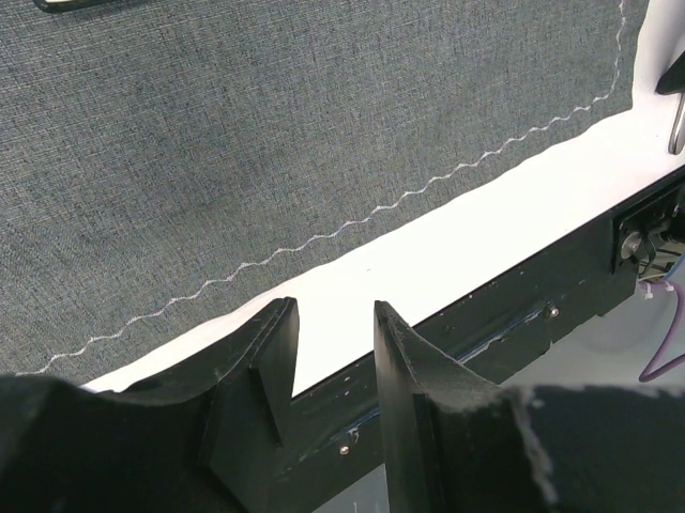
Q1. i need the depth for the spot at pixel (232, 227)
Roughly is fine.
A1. The depth is 230 millimetres.

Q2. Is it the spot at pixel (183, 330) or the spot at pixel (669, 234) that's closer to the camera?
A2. That would be the spot at pixel (183, 330).

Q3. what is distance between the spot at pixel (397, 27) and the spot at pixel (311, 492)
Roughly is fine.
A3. They're about 359 millimetres apart.

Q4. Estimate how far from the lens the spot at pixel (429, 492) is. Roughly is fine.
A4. 56 millimetres or so.

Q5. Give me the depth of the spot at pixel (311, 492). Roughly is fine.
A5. 360 millimetres.

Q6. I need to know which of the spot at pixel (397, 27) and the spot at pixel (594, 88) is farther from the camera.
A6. That's the spot at pixel (594, 88).

